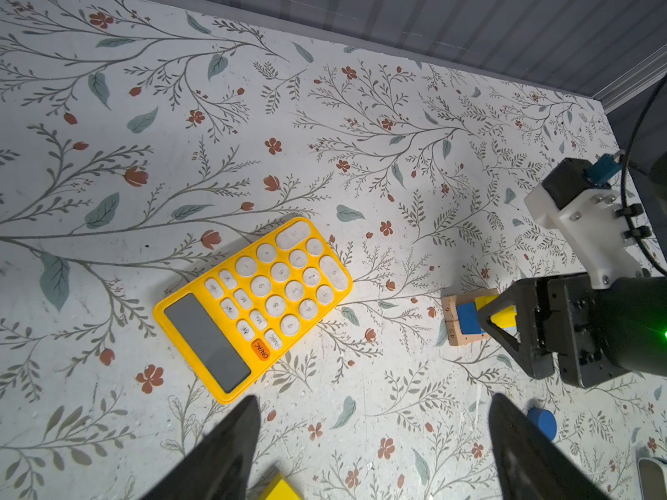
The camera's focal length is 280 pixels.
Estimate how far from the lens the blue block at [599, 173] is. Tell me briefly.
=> Around 0.201 metres.
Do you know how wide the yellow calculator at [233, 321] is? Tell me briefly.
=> About 0.085 metres across.
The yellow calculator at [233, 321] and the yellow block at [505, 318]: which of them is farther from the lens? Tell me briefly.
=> The yellow block, it's more distant.
